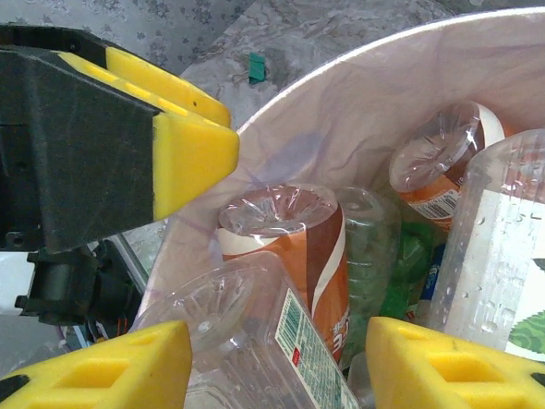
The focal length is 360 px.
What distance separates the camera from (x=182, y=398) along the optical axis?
0.09m

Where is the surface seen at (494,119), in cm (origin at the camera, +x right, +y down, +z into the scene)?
(10.2, -3.9, 16.2)

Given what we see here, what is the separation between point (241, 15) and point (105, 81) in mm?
637

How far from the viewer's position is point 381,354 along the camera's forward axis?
0.08 metres

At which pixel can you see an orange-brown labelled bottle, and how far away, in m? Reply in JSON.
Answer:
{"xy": [293, 233], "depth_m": 0.152}

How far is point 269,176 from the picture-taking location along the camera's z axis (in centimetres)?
18.8

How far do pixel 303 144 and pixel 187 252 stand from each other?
3.13 inches

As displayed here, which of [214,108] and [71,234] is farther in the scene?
[214,108]

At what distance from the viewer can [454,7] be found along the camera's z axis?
0.50 metres

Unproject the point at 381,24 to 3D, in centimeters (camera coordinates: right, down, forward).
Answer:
(16.5, -27.1, 53.4)

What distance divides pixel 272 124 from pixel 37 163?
9.7cm

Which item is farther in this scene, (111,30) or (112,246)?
(111,30)

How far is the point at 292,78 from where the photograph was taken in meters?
0.56

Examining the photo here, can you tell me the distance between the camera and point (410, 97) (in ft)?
0.59

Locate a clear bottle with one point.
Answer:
(274, 347)

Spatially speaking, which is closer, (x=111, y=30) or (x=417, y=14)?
(x=417, y=14)

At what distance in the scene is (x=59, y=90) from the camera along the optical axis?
3.70 inches

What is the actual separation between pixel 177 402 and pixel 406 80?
6.34 inches

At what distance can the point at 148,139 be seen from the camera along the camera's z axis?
10.4 cm
